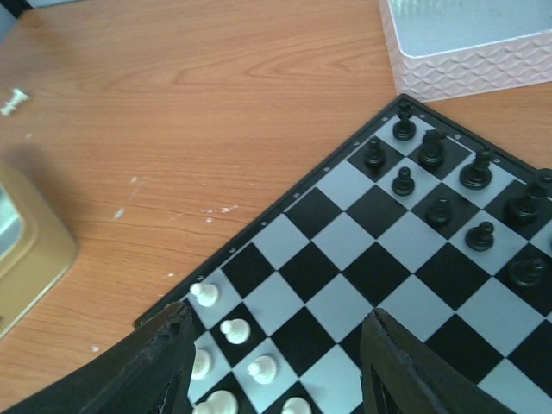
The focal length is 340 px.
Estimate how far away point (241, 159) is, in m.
0.32
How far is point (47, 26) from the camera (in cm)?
56.7
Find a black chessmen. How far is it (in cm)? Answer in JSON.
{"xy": [476, 176], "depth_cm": 21.9}
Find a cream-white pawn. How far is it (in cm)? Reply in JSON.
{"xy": [205, 293], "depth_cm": 23.5}
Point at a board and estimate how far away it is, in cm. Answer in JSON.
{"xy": [343, 247], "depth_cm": 23.3}
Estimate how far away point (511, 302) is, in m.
0.19
